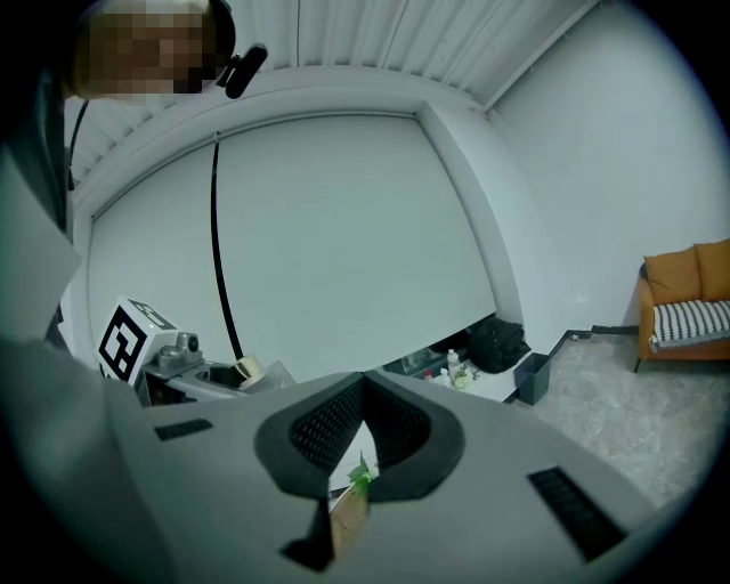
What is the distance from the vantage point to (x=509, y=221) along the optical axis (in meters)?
1.011

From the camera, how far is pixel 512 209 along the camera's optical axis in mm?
1045

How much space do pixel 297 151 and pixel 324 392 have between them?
4.599 ft

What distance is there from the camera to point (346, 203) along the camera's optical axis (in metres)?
0.981

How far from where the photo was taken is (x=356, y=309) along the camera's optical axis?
3.072 ft

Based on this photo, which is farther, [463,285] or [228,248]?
[463,285]

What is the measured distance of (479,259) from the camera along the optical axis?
115.5 cm

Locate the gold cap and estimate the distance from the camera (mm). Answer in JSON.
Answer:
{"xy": [245, 368], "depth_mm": 136}

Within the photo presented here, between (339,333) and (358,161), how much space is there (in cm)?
113.7

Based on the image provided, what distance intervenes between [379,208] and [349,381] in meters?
1.092

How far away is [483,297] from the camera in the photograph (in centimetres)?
112.8

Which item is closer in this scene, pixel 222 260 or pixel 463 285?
pixel 222 260

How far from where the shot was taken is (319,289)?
2.978ft

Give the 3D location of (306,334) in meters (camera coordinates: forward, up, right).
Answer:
(0.871, -0.241, -0.312)

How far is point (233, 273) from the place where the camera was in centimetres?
81.8

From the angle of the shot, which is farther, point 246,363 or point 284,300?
point 284,300

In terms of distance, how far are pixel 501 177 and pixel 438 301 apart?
123.4 centimetres

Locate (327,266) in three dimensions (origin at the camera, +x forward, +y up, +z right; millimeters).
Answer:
(927, 127, -203)
